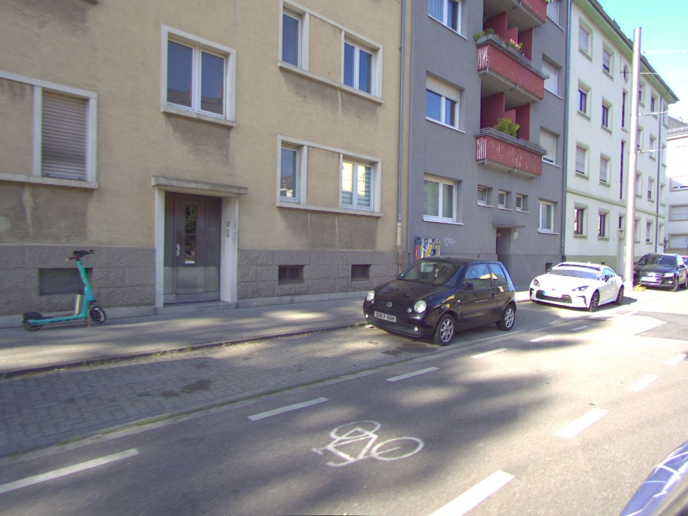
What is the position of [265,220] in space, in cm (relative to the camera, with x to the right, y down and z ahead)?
(-182, -82, 977)

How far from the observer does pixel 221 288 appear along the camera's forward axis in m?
9.40

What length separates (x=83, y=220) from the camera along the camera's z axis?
722 cm

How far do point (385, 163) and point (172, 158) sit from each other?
626cm

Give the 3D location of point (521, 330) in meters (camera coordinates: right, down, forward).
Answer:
(3.68, 1.45, 9.01)

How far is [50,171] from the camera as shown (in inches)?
277

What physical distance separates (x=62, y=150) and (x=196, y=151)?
2.35 metres

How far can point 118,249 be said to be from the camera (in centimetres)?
758

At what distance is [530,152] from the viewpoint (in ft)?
57.6

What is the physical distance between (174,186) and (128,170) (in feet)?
2.83

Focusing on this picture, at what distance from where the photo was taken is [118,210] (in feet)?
25.0

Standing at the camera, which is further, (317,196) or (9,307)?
(317,196)

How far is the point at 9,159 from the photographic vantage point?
651cm

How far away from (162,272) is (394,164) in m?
7.43

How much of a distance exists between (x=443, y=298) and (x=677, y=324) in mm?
6615

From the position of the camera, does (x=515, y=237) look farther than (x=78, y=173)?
Yes

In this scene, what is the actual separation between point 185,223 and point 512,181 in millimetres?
13052

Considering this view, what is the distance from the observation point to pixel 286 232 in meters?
10.2

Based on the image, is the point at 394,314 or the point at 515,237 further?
the point at 515,237

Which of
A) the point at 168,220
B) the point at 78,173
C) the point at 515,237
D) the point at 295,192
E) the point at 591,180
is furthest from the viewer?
the point at 591,180

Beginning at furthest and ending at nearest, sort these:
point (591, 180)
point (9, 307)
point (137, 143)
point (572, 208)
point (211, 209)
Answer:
point (591, 180) > point (572, 208) > point (211, 209) > point (137, 143) > point (9, 307)

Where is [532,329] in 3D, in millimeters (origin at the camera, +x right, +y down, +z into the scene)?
(3986, 1459, 9243)

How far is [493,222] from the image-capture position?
54.3 feet
